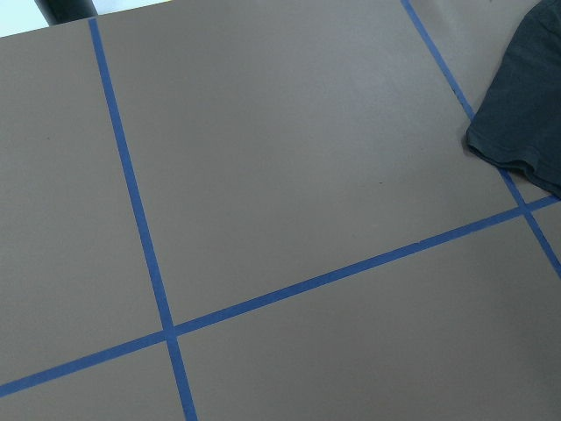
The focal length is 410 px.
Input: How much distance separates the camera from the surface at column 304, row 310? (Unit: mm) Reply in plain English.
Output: The camera is separated from the surface at column 304, row 310 by 404 mm.
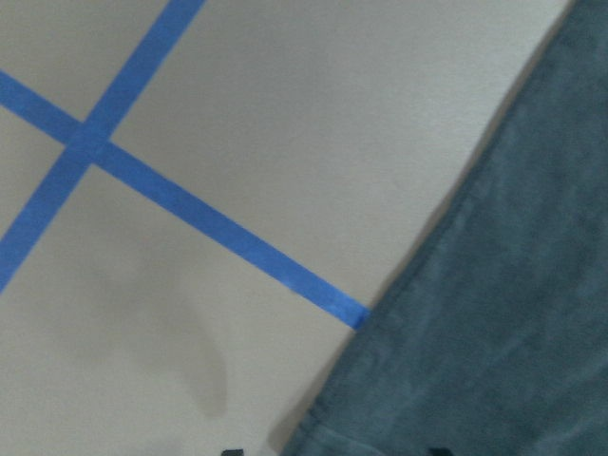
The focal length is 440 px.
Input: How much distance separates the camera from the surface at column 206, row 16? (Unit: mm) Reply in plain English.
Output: The camera is separated from the surface at column 206, row 16 by 173 mm.
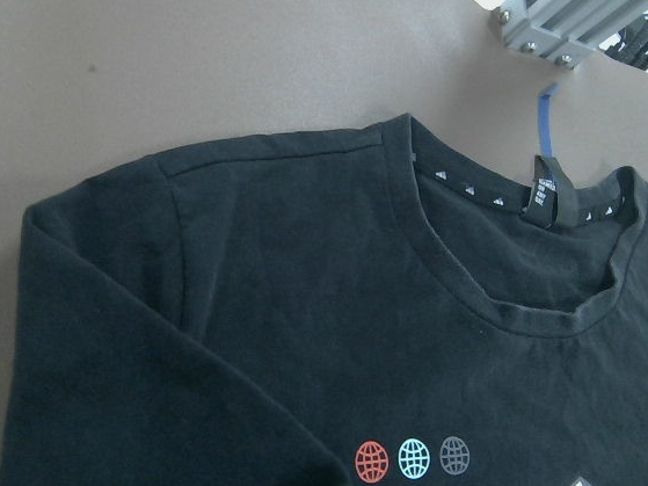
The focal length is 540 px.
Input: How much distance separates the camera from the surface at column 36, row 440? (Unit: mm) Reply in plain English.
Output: The camera is separated from the surface at column 36, row 440 by 189 mm.
